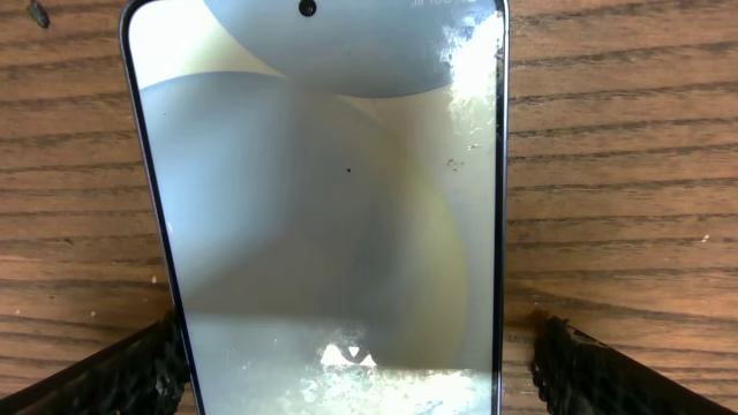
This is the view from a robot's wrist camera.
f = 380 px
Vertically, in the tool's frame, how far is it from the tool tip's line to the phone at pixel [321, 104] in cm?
up by 5.7
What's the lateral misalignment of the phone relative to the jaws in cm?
left by 0.9
